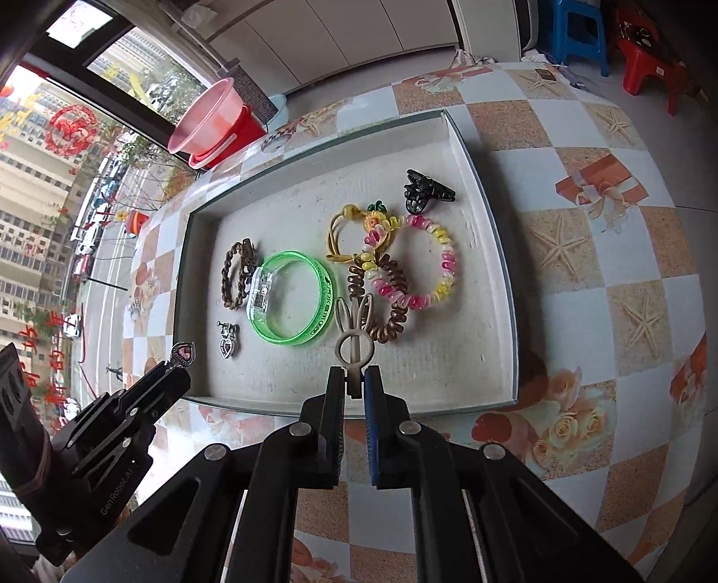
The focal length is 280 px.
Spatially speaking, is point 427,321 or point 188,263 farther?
point 188,263

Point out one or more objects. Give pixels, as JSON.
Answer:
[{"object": "beige rabbit-eared clip", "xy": [354, 334]}]

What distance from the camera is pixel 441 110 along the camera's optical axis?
165 millimetres

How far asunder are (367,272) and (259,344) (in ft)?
0.38

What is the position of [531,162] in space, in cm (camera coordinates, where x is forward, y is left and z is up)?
(16.3, -14.4, 11.5)

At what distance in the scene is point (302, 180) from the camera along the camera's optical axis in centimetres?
24.4

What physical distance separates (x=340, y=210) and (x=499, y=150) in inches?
5.72

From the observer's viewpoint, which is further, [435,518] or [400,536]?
[400,536]

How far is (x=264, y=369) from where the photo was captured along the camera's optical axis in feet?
0.73

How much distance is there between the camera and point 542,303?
149mm

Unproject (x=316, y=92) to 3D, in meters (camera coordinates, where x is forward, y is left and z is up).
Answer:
(1.158, 0.193, 1.163)

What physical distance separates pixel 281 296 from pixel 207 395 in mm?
138

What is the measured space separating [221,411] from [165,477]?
19.8 centimetres

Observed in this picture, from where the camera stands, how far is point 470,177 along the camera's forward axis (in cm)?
16.0

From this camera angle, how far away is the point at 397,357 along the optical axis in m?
0.18

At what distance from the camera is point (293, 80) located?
1.08 m

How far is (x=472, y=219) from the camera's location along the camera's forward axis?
175mm

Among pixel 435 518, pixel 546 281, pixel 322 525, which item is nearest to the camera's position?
pixel 435 518
